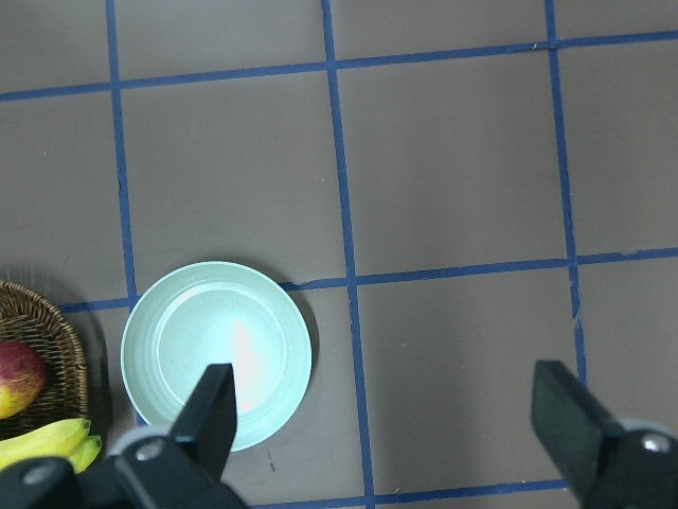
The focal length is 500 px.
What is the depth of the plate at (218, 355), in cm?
51.6
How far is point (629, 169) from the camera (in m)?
0.54
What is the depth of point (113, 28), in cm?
54.2
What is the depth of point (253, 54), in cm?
54.1
